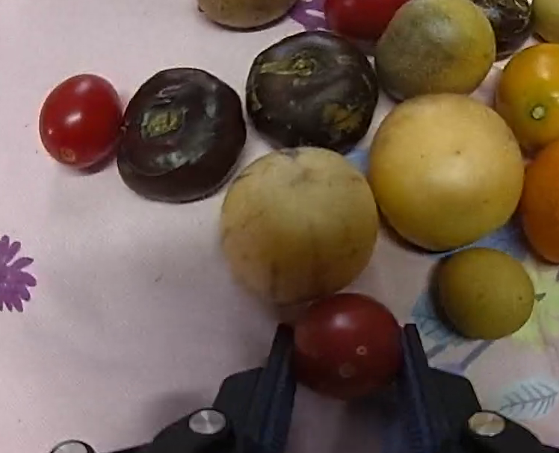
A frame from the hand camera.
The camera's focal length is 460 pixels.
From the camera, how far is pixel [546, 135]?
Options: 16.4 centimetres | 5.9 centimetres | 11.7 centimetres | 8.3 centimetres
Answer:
11.7 centimetres
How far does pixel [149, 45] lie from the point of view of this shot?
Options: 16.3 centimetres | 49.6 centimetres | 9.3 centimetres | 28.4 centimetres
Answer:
16.3 centimetres
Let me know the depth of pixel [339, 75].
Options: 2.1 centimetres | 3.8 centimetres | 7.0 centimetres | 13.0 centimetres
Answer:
13.0 centimetres
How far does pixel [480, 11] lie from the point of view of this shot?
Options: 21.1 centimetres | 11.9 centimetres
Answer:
11.9 centimetres
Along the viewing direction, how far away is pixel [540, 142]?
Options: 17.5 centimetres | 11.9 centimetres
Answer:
11.9 centimetres
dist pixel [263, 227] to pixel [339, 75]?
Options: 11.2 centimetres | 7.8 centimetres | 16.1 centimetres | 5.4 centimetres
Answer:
5.4 centimetres
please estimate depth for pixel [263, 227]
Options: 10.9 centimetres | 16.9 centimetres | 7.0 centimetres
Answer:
10.9 centimetres
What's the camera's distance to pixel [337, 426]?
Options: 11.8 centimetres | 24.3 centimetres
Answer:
11.8 centimetres
